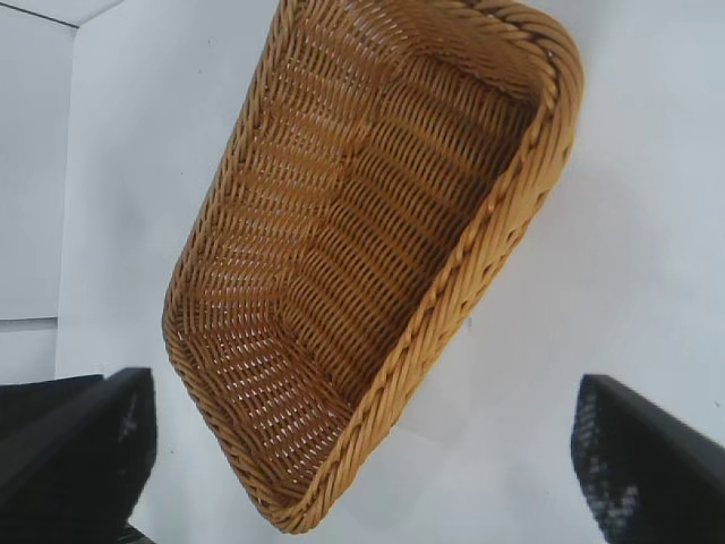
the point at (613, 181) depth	27.3 centimetres
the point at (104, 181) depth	62.7 centimetres
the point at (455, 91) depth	32.8 centimetres
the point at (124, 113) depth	60.1 centimetres
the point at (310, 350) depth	39.5 centimetres
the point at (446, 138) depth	33.1 centimetres
